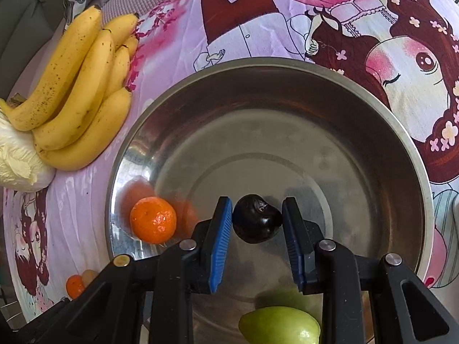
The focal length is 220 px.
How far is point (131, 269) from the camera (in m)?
0.062
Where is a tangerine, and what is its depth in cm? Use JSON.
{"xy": [152, 217], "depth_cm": 14.3}
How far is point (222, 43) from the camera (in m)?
0.204
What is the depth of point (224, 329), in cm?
13.3
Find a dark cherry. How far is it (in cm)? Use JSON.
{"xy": [257, 220], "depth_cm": 11.6}
